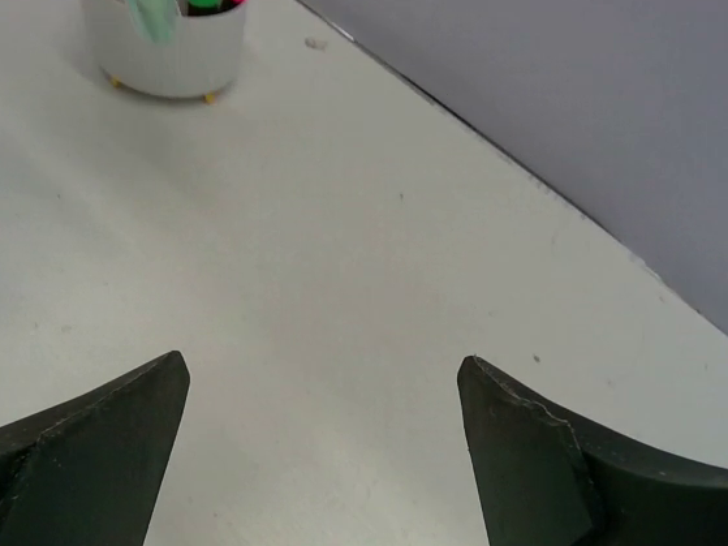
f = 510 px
jaw tip to the round white organiser cup distance = 42.0 cm
